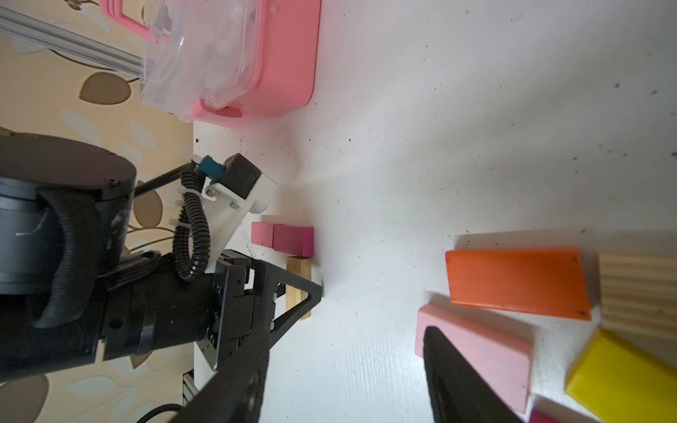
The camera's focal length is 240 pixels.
L/R offset to the yellow block at (619, 381) from the tips? Reply in plain English.
The lateral shift required before the jaws line up with the yellow block at (619, 381) is 0.111 m right.
Please estimate how far the plain wood block at (299, 265) lies ahead of the gripper tips along its pointing axis. Reply in plain English.
In the gripper's forward direction, the gap from the tips to the plain wood block at (299, 265) measures 0.136 m.
Report fingertip-to-pink block at (292, 238) range. Reply in plain English.
The pink block at (292, 238) is located 0.175 m from the end effector's fingertips.
